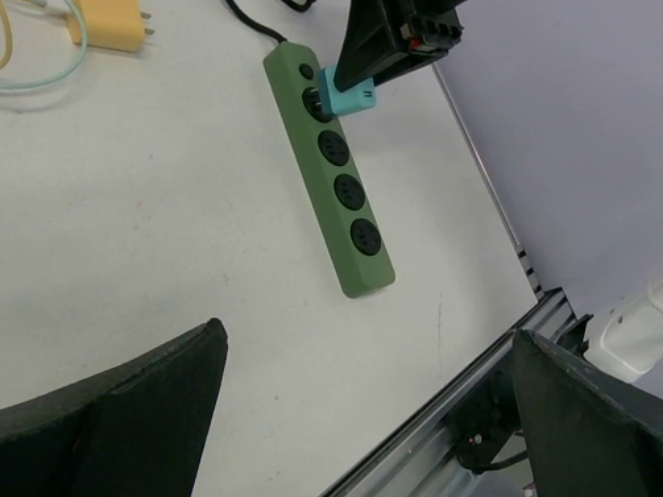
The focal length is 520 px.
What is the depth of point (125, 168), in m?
0.363
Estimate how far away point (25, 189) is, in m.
0.312
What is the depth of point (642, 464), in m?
0.073
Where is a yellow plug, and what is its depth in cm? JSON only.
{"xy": [107, 5], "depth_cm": 36.3}
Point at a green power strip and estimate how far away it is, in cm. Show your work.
Location: (356, 247)
Edges: (283, 43), (371, 290)
Span in the image = √((371 - 283)² + (290 - 43)²) = 262 px
Actual span ≈ 24.8 cm
Distance = focal length · actual span / span in the image = 520 · 24.8 / 262 = 49.2 cm
